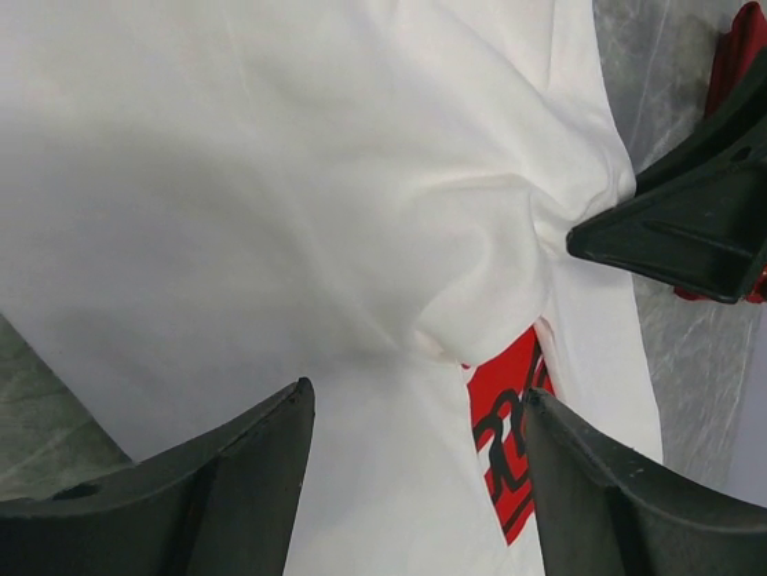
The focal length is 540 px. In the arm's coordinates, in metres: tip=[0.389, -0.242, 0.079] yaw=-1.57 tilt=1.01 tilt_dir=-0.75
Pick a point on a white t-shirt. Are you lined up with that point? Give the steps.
White t-shirt: at (262, 193)
Going straight down, the gripper lands at: (294, 357)
Error right in the picture ~ -0.010 m
Error up in the picture ~ 0.056 m
Picture right, in the arm's axes = (cos(yaw), sin(yaw)) = (cos(-1.57), sin(-1.57)) = (0.001, -1.000)
Picture up, in the arm's axes = (-sin(yaw), cos(yaw)) = (1.000, 0.001)
Move = error right * picture right + error up * picture up = -0.010 * (0.001, -1.000) + 0.056 * (1.000, 0.001) = (0.056, 0.010) m
New position = tip + move = (0.389, -0.242) + (0.056, 0.010) = (0.445, -0.232) m
Distance to move = sqrt(0.056**2 + 0.010**2) = 0.057 m
Lined up (within 0.02 m)? 0.057 >= 0.02, so no
